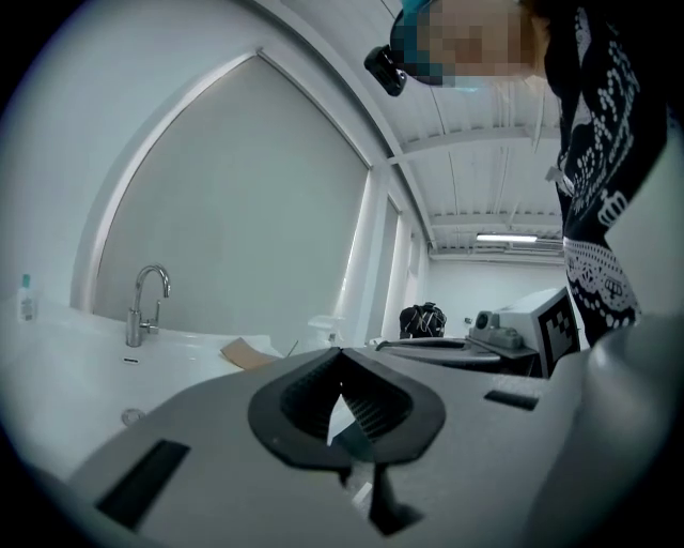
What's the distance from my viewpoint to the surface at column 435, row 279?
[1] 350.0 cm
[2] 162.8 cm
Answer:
[1] 350.0 cm
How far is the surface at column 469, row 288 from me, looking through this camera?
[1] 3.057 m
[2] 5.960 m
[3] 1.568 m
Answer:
[1] 3.057 m
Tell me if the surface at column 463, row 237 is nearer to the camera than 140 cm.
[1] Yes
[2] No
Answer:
[2] No
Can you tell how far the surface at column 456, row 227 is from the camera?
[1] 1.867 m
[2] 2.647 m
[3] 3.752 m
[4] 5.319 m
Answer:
[2] 2.647 m
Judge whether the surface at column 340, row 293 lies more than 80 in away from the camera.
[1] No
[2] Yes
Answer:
[1] No
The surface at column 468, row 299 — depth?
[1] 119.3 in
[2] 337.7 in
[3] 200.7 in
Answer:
[1] 119.3 in
